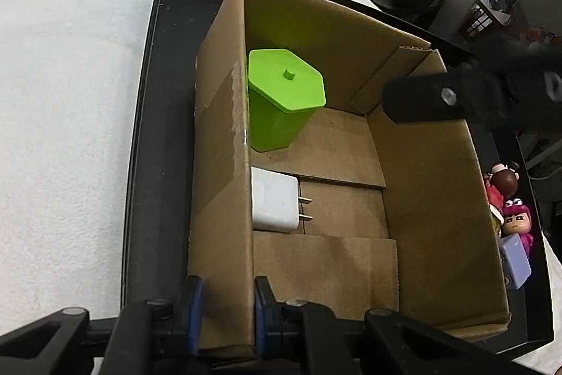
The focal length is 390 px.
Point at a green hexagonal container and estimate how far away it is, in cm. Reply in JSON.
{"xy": [282, 99], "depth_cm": 22.7}
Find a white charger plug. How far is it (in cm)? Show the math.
Location: (276, 200)
Edges: (281, 173), (281, 231)
Size in the image = 231 - 173 = 58 px
Physical size ~ 3.7 cm
Distance = focal length * physical size / size in the image = 390 * 3.7 / 58 = 24.9 cm
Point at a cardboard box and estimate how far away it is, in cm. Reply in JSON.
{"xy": [436, 200], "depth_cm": 23.5}
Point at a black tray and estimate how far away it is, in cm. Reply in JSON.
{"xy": [150, 137], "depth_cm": 25.8}
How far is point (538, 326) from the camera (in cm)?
29.6
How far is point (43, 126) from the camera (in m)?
0.240
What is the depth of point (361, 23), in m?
0.234
